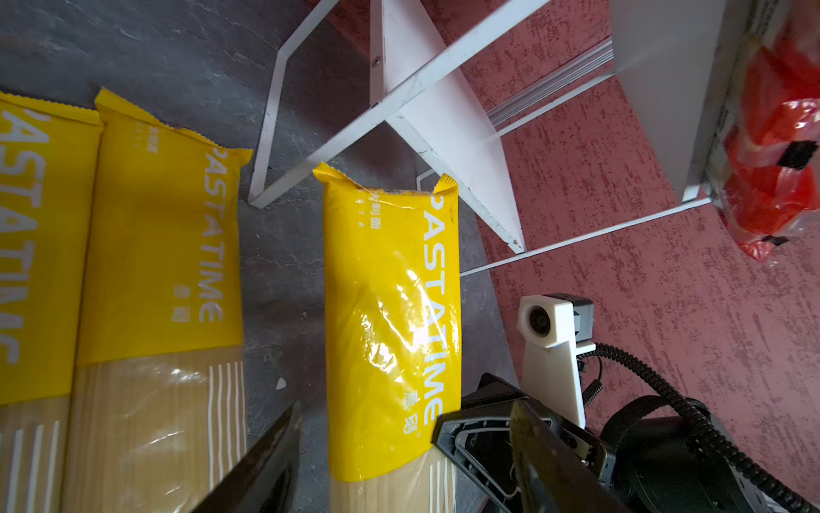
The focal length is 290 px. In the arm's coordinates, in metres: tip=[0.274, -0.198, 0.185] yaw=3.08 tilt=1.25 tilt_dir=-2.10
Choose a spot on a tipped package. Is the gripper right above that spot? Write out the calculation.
Tipped package: at (390, 311)
Going straight down, the gripper lands at: (209, 428)
Error right in the image ≈ 0.026 m
Error up in the image ≈ 0.050 m
Image right, in the arm's axes = (cos(yaw), sin(yaw)) = (cos(3.08), sin(3.08)) = (-0.998, 0.062)
Image up, in the arm's axes = (-sin(yaw), cos(yaw)) = (-0.062, -0.998)
Move = error right × image right + error up × image up = 0.026 × (-0.998, 0.062) + 0.050 × (-0.062, -0.998) = (-0.029, -0.048) m
Target = tip + move = (0.274, -0.198) + (-0.029, -0.048) = (0.245, -0.246) m
Distance to move = √((-0.029)² + (-0.048)²) = 0.056 m
Lined up (within 0.02 m)? 0.056 ≥ 0.02, so no
